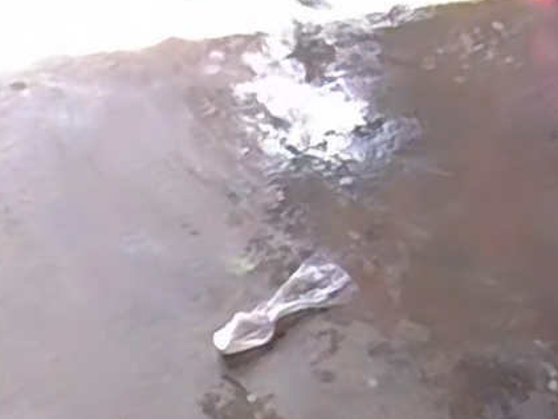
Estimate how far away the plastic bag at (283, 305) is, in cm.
170.8
